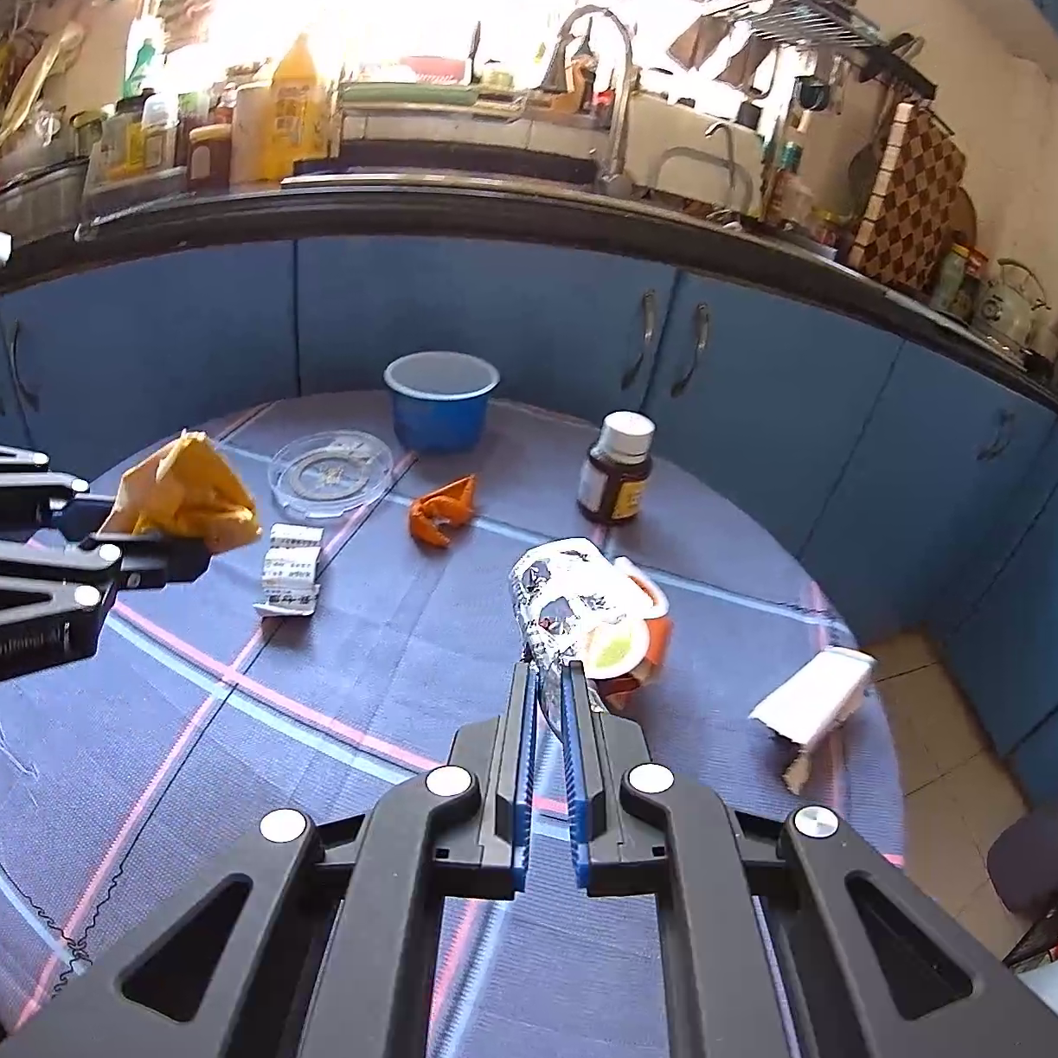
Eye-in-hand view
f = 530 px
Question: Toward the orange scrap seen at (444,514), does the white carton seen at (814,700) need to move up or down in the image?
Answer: Up.

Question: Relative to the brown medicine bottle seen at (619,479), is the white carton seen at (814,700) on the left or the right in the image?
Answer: Right.

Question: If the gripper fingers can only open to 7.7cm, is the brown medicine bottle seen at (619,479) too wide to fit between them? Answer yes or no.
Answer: No.

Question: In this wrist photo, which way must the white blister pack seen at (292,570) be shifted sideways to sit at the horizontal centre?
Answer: Right.

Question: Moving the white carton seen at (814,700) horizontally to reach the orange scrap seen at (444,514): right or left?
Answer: Left.

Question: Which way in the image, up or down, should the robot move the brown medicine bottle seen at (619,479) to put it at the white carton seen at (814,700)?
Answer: Down.

